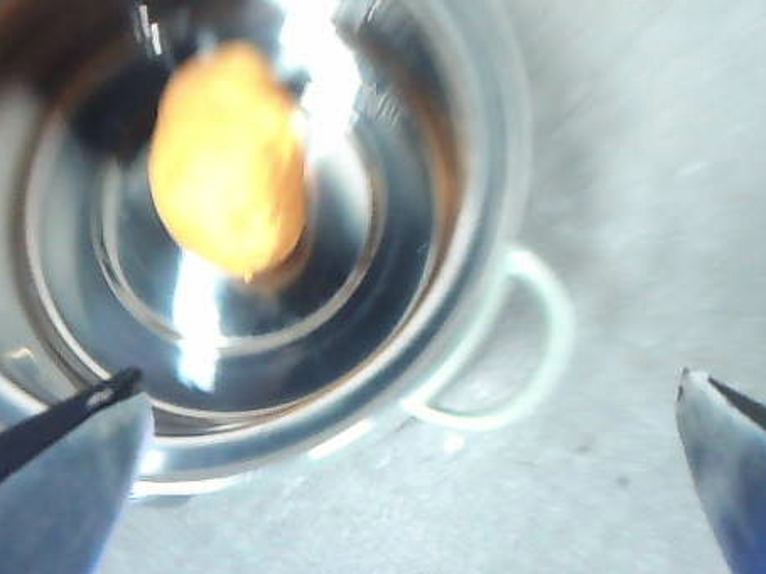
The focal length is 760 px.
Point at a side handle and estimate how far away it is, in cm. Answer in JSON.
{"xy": [525, 346], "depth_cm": 39.2}
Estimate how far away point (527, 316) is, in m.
0.395
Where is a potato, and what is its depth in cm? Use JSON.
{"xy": [230, 161], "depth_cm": 29.8}
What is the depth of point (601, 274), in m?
0.400
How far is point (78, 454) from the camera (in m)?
0.100
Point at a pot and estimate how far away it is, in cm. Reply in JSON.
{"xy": [491, 92], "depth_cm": 28.1}
